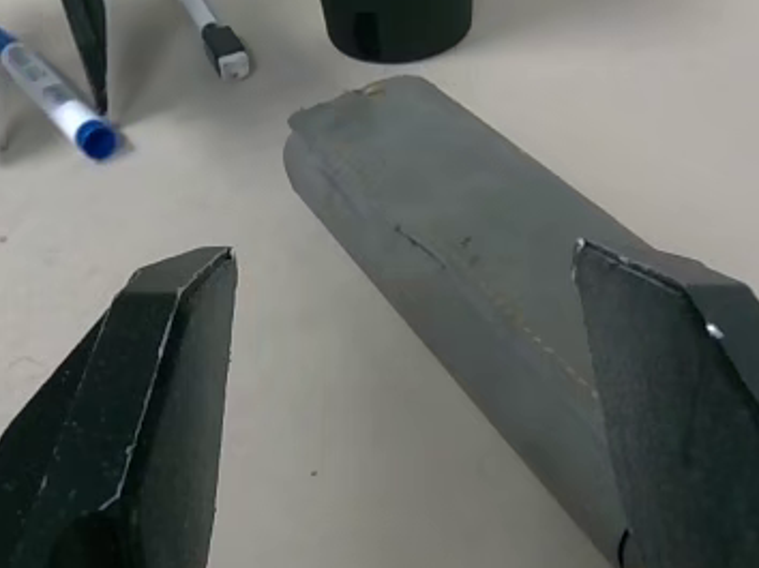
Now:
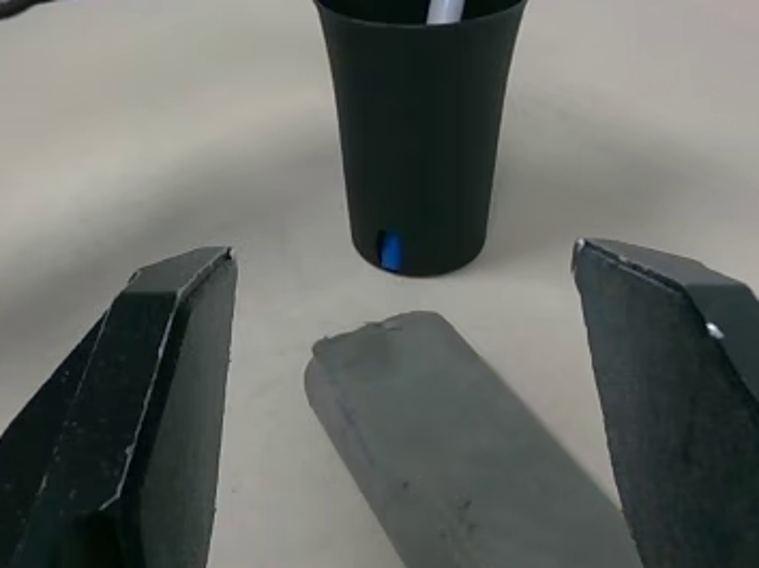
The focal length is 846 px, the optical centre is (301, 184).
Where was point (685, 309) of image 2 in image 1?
on the gripper
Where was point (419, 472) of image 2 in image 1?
[413, 219]
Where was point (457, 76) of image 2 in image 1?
out of view
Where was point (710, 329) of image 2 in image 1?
on the gripper
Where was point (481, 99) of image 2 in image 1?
out of view
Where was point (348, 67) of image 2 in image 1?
out of view
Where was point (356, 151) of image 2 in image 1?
out of view
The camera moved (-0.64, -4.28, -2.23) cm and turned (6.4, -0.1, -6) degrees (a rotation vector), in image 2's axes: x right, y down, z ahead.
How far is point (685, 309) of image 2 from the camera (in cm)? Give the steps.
Match in image 1: it moves with the camera, so can't triangulate
Estimated depth: about 7.5 cm
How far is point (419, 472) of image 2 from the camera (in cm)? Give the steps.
Match in image 1: (413, 219)
Lens distortion: small
With the camera's turn undone = (413, 219) rotated by (-6.4, 0.1, 6) degrees = (407, 326)
Shift in y = 326 - 472 = -146 px
Pixels from centre = 326 - 184 = 142 px
Depth = (focal length * move down - pixels from centre * move ahead) / shift = (846 * (-4.28) - 142 * (-2.23)) / (-146) = (-3620.88 - (-316.66)) / (-146) = -3304.22 / (-146) = 22.6 cm
